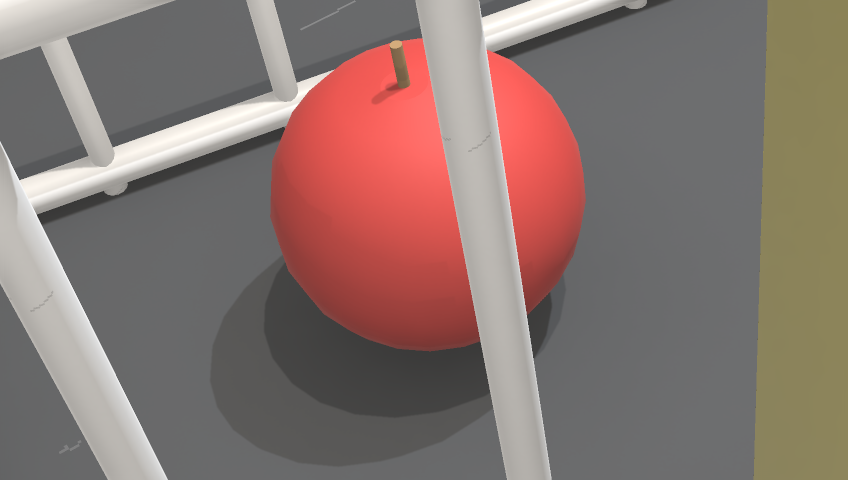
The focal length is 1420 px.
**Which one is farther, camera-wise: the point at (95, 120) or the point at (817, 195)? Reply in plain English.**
The farther one is the point at (95, 120).

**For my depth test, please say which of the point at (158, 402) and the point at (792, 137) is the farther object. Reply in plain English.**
My answer is the point at (158, 402).

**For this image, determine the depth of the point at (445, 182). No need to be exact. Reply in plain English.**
27 centimetres from the camera.

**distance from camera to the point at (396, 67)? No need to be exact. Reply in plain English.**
Somewhere near 28 centimetres.

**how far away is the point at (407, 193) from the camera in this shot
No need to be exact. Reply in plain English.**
27 centimetres.

